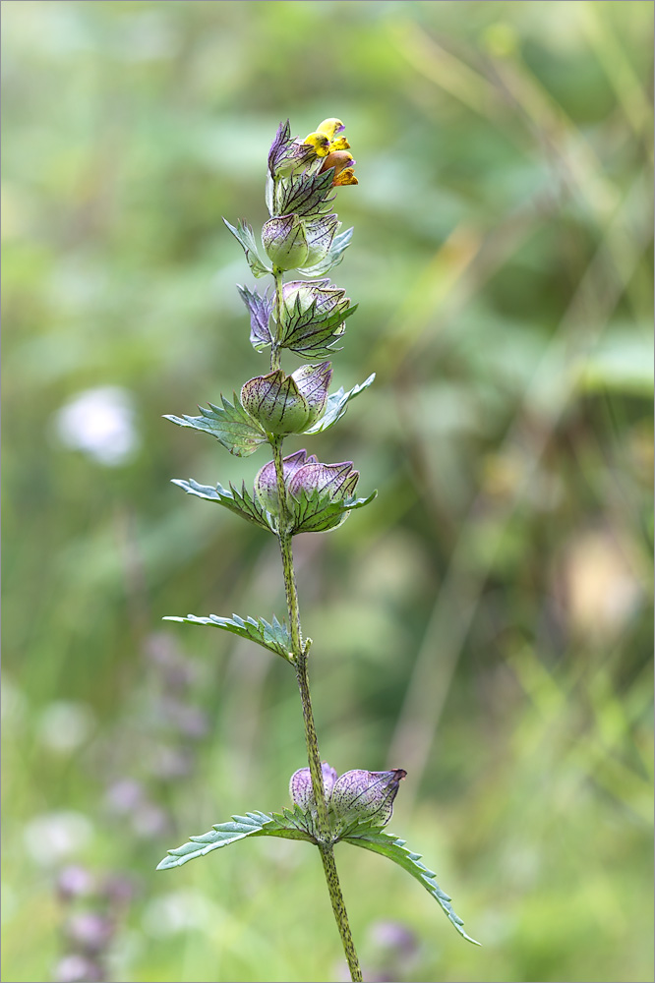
Q1. length the green leaf located at (241, 831) please
In centimetres, please.
A1. 3.1 cm

